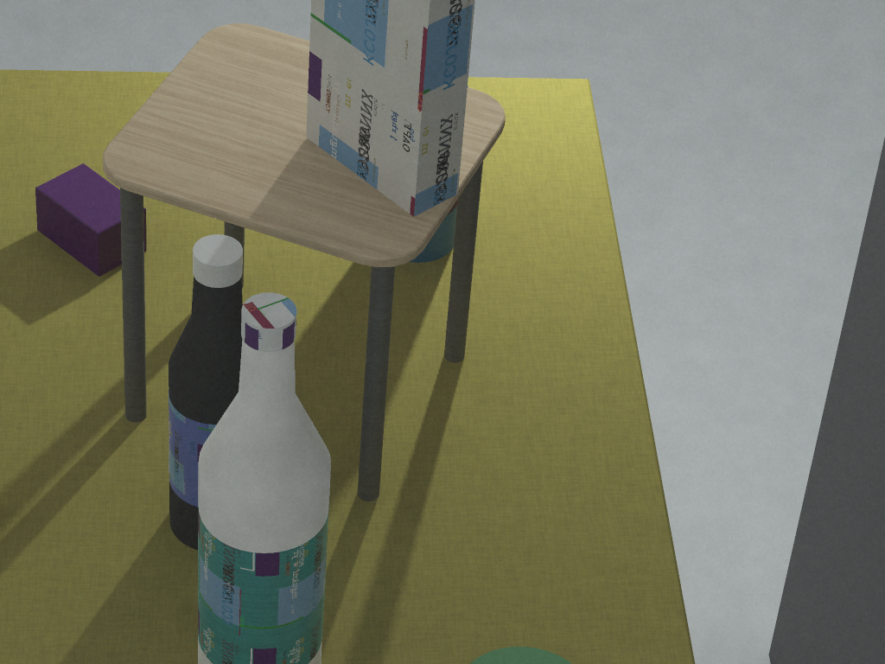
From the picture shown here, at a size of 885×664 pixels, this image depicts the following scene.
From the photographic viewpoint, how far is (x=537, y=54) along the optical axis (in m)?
3.371

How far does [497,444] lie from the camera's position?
1761 millimetres

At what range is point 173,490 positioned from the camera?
65.05 inches

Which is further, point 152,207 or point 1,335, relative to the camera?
point 152,207

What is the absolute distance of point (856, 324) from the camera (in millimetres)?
2257

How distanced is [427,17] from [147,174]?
0.226m

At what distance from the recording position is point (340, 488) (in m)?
1.720

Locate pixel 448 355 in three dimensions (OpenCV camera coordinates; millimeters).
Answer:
(4, 17, 1820)

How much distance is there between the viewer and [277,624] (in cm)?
150.6

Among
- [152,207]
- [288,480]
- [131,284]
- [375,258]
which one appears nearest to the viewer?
[288,480]

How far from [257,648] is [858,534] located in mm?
870

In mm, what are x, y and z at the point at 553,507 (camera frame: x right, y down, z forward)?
(75, 118, 1720)

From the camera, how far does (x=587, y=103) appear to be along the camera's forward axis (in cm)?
206.8

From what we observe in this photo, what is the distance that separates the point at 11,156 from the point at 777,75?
1.616 meters

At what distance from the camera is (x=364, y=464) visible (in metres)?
1.691

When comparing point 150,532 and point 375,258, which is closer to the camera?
point 375,258

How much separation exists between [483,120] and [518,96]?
1.316 ft
